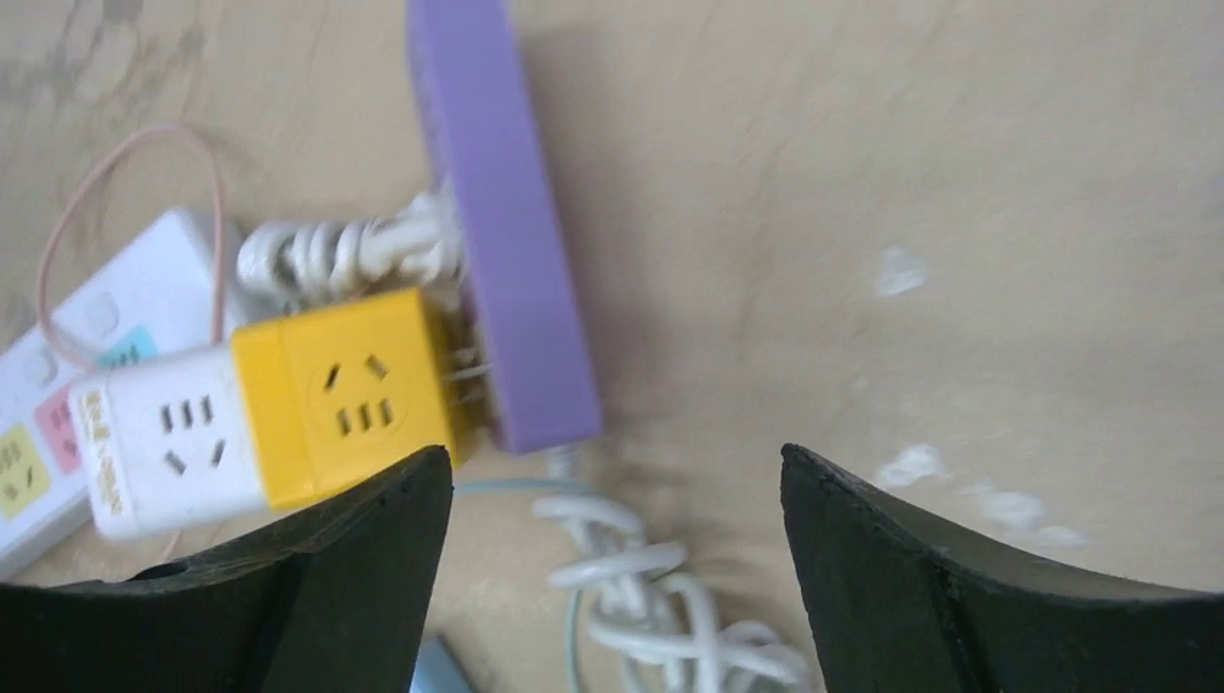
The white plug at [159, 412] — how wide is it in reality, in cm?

5.2

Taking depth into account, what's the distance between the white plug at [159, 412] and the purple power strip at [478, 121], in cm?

13.6

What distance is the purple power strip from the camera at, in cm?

20.3

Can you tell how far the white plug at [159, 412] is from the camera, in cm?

19.4

